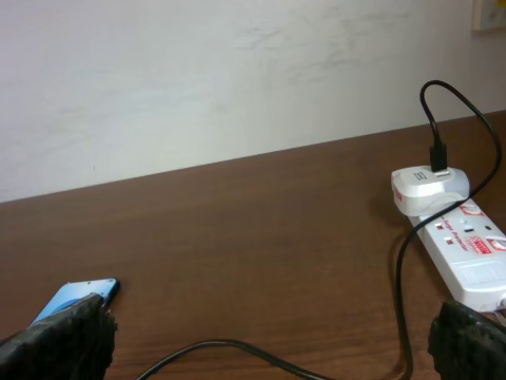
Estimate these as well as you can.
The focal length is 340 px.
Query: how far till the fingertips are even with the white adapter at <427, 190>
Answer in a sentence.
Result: To be level with the white adapter at <427, 190>, the gripper must still advance 23.6 cm.
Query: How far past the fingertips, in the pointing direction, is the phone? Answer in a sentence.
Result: Looking down the gripper's axis, the fingertips are behind the phone by 22.3 cm.
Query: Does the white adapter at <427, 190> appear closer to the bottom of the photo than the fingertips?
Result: No.
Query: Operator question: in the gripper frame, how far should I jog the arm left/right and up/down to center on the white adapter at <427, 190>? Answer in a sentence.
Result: In the gripper's own frame, pointing the fingers straight at the white adapter at <427, 190> calls for a shift of 14.9 cm right and 7.0 cm down.
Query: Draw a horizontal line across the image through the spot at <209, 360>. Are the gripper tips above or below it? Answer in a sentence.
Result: In the image, the gripper tips are above the spot at <209, 360>.
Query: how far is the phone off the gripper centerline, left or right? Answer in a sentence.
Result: Measured left/right from the fingertips, the phone sits 22.6 cm left.
